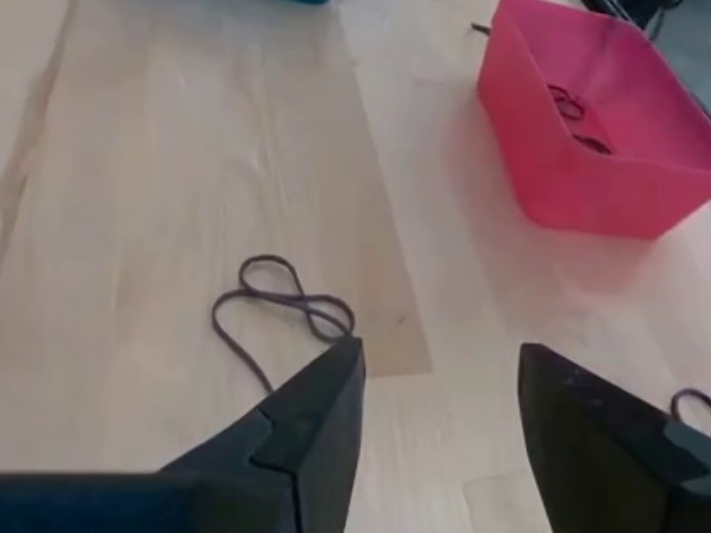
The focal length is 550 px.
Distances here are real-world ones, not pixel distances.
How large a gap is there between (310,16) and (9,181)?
26.7 cm

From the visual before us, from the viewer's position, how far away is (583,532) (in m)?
0.075

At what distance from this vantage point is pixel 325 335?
0.259 m

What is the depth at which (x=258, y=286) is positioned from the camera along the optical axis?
270 mm

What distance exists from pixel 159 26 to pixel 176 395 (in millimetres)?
276

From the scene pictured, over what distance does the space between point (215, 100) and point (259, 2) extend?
138 millimetres

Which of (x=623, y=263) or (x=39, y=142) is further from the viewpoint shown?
(x=623, y=263)

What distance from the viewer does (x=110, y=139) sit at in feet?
1.015

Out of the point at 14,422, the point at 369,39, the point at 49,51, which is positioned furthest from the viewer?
the point at 369,39

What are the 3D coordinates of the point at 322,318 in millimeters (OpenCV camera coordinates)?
(-15, 25, 266)

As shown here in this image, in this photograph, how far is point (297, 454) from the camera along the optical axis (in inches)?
2.45

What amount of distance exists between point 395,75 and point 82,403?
31.4cm

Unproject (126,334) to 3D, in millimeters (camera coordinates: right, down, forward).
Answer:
(-97, 29, 240)

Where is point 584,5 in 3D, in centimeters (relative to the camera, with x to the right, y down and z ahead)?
(26.2, -29.7, 60.3)

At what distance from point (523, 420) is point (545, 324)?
212mm

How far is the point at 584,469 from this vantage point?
75 mm

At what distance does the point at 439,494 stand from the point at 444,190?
190 mm

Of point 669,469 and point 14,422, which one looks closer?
point 669,469

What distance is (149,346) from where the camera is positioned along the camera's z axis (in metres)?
0.239

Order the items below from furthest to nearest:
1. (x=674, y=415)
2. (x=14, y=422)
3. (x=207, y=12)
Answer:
(x=207, y=12) → (x=674, y=415) → (x=14, y=422)

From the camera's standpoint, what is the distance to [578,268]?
33.0 centimetres

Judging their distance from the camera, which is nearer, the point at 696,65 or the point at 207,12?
the point at 207,12

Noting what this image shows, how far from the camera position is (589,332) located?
30.0 cm
